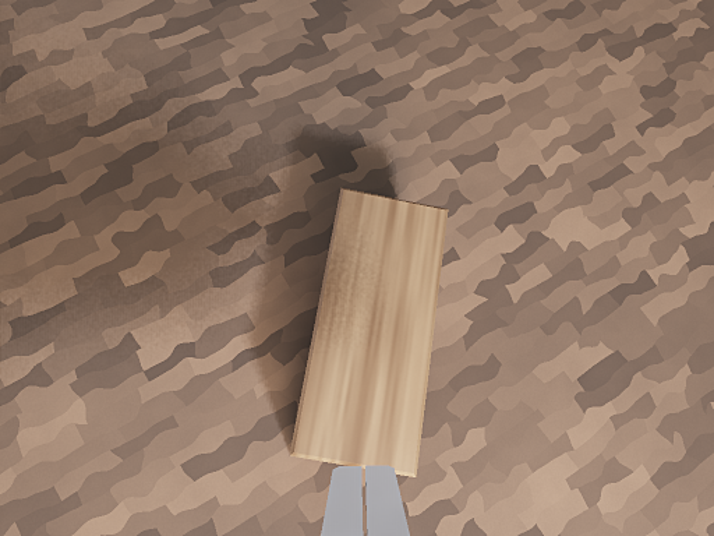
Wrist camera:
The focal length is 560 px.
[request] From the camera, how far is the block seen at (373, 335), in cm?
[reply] 20 centimeters
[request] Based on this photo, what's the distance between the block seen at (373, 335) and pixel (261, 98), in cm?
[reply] 17 centimeters
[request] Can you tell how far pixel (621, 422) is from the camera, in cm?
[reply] 27 centimeters
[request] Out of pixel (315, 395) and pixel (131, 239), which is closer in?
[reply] pixel (315, 395)
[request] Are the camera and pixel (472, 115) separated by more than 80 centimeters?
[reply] no
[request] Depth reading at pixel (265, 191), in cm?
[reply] 29 centimeters
